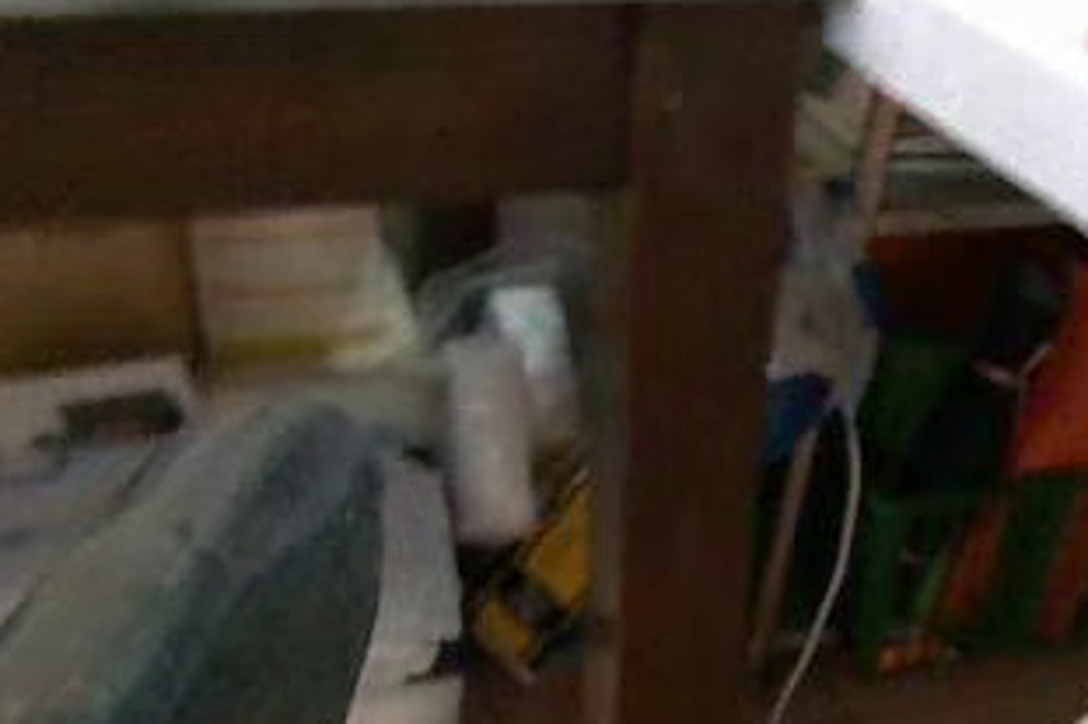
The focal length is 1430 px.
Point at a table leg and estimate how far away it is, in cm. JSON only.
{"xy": [694, 222], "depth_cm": 53.6}
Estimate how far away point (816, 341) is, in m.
0.878
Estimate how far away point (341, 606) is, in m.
0.091
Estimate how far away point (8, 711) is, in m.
0.063
